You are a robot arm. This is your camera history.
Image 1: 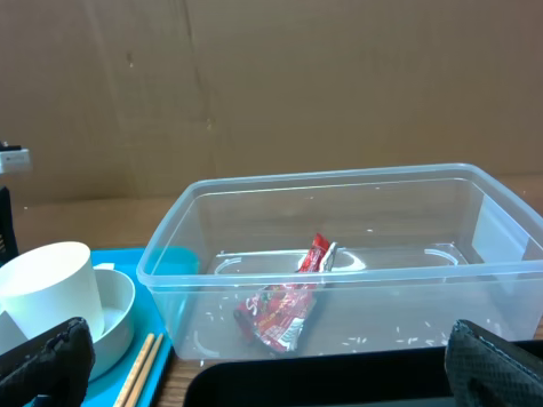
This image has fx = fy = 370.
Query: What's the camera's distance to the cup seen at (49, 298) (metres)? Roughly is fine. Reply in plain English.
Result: From the viewpoint of this photo, the cup seen at (49, 298) is 0.29 metres away.
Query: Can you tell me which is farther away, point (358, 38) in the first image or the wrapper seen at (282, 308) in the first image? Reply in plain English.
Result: Between point (358, 38) in the first image and the wrapper seen at (282, 308) in the first image, the one lying at greater depth is point (358, 38) in the first image.
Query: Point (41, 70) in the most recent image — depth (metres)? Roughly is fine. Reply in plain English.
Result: Relative to the camera, point (41, 70) in the most recent image sits at a depth of 0.58 metres.
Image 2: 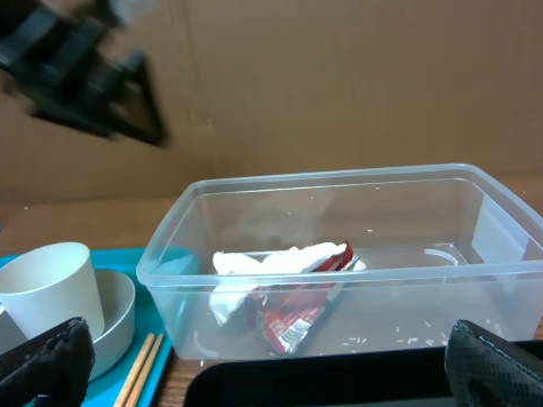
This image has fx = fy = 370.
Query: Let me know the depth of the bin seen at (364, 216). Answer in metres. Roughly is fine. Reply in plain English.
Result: Looking through the camera, the bin seen at (364, 216) is about 0.43 metres away.
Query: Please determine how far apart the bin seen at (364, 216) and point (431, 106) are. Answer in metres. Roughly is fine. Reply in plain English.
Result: The bin seen at (364, 216) and point (431, 106) are 0.24 metres apart.
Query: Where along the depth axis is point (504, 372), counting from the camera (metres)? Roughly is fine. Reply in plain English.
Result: The picture puts point (504, 372) at a depth of 0.07 metres.
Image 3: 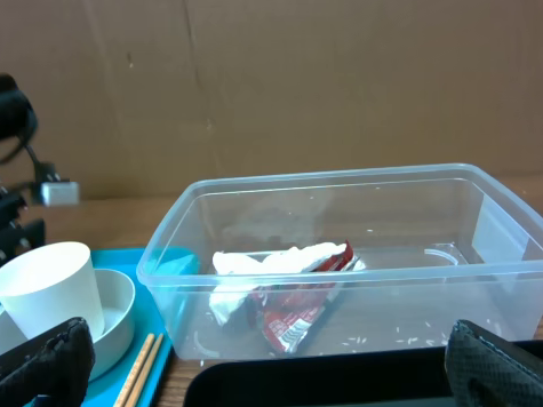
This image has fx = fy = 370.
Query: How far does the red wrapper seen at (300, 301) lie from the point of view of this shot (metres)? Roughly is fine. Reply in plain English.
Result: Relative to the camera, the red wrapper seen at (300, 301) sits at a depth of 0.28 metres.
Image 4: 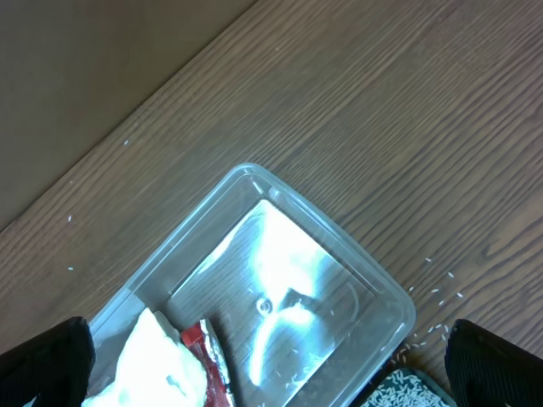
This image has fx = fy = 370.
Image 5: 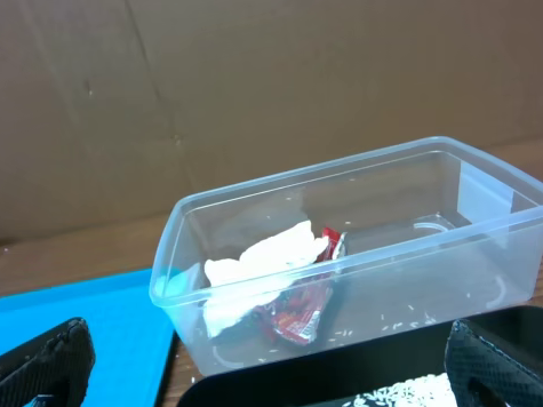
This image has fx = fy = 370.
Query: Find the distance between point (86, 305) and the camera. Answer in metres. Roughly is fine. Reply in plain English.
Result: The picture puts point (86, 305) at a depth of 0.45 metres.
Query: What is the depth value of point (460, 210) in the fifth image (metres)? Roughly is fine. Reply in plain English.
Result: Along the camera's viewing axis, point (460, 210) in the fifth image is 0.41 metres out.
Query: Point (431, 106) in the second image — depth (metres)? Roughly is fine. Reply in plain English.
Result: From the look of it, point (431, 106) in the second image is 0.56 metres from the camera.
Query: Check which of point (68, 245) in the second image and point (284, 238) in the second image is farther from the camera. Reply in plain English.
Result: Of point (68, 245) in the second image and point (284, 238) in the second image, the one farther from the camera is point (284, 238) in the second image.
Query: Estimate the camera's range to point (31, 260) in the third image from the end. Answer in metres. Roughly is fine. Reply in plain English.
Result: The distance from the camera to point (31, 260) in the third image from the end is 0.33 metres.
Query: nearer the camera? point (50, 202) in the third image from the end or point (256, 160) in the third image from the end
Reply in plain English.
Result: For point (50, 202) in the third image from the end versus point (256, 160) in the third image from the end, closer to the camera is point (50, 202) in the third image from the end.
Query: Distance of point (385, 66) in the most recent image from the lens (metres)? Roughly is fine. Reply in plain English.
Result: The distance between the lens and point (385, 66) in the most recent image is 0.55 metres.
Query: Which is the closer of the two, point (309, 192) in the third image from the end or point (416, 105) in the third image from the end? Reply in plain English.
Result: The nearer to the camera, of point (309, 192) in the third image from the end and point (416, 105) in the third image from the end, is point (309, 192) in the third image from the end.
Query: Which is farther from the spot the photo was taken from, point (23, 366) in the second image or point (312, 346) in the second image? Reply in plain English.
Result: Checking point (23, 366) in the second image against point (312, 346) in the second image, the farther from the camera turns out to be point (312, 346) in the second image.
